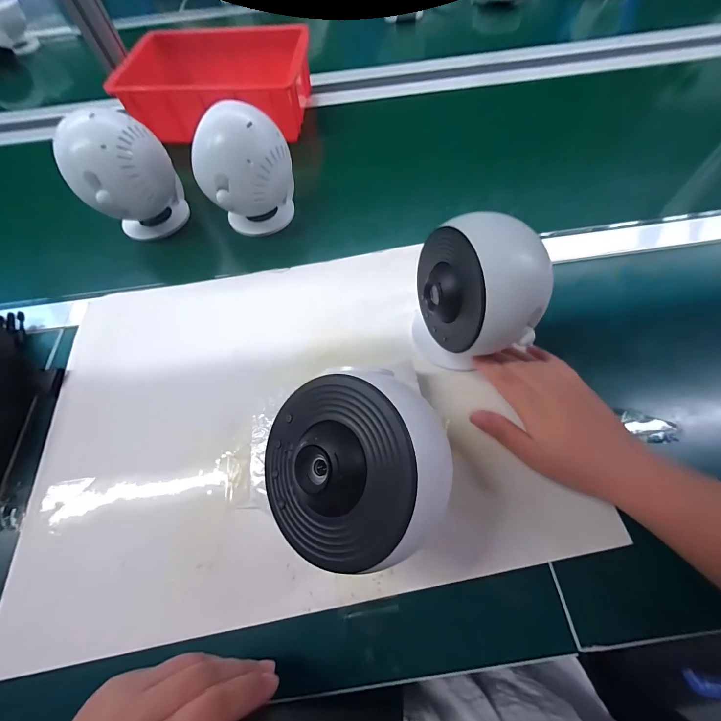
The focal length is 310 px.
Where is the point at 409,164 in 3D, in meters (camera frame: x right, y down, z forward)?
(0.087, -0.350, 0.557)

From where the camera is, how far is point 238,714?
0.157 m

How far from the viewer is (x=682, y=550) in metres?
0.220

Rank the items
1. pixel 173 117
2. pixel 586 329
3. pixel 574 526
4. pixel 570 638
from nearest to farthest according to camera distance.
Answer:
pixel 570 638
pixel 574 526
pixel 586 329
pixel 173 117

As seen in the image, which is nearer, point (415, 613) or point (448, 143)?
point (415, 613)

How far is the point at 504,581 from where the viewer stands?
24.3 centimetres

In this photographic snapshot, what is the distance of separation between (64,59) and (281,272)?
3.425ft

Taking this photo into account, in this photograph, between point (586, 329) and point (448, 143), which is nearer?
point (586, 329)

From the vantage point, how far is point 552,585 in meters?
0.239

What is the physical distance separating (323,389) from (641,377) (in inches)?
12.52

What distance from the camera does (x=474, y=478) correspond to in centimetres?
27.1

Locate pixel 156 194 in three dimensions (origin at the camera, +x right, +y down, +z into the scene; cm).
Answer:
(-26.5, -21.6, 40.6)

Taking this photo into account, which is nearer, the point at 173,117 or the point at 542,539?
the point at 542,539

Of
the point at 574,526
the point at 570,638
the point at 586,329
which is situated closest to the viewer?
the point at 570,638

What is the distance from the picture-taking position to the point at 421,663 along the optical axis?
221mm

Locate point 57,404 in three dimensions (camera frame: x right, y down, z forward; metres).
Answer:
(-0.311, 0.045, 0.320)

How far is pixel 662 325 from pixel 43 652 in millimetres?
615

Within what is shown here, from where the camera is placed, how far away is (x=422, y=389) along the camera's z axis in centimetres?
31.1

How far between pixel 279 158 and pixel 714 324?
0.504 metres

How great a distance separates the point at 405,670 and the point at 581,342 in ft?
1.069

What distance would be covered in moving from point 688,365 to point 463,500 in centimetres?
26.7

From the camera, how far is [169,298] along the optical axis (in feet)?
1.265

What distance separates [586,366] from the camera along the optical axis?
0.312 metres
